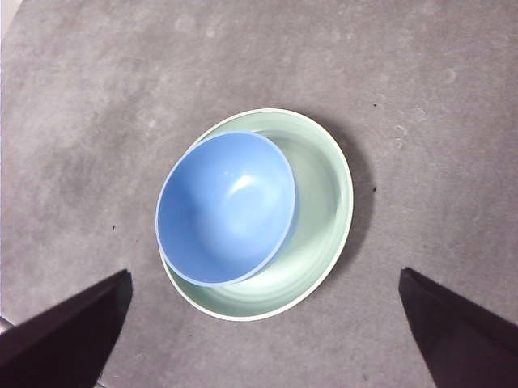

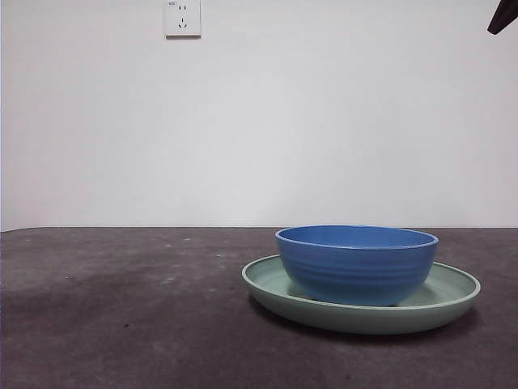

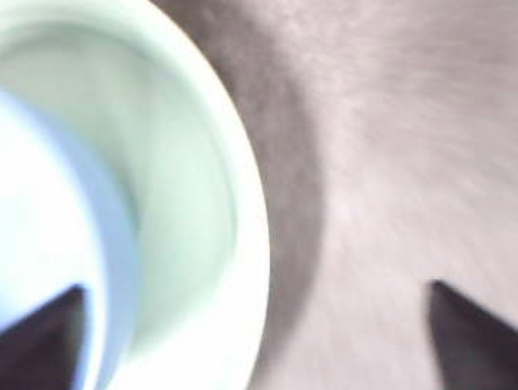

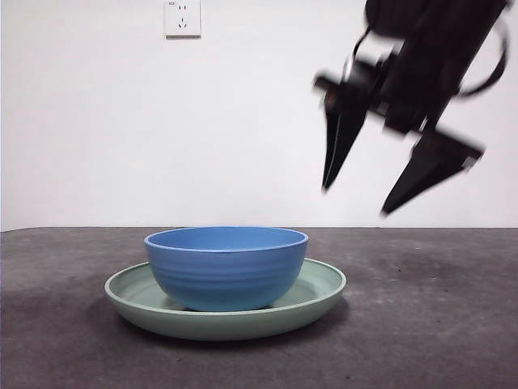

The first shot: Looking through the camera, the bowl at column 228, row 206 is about 14.3 inches away.
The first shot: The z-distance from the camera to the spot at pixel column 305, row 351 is 11.7 inches.
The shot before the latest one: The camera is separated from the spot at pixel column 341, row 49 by 7.9 inches.
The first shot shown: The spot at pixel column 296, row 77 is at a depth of 15.3 inches.
